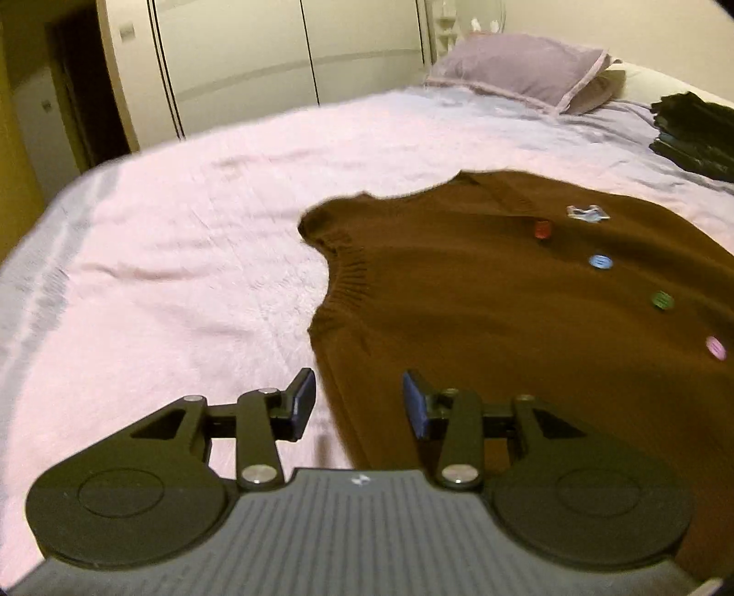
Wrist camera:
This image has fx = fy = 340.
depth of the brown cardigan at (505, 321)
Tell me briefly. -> The brown cardigan at (505, 321) sits about 0.213 metres away.
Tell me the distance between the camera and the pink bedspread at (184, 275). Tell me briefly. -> I'd estimate 0.333 metres.
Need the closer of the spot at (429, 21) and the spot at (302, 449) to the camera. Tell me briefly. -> That's the spot at (302, 449).
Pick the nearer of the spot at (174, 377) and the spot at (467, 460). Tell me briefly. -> The spot at (467, 460), by the look of it.
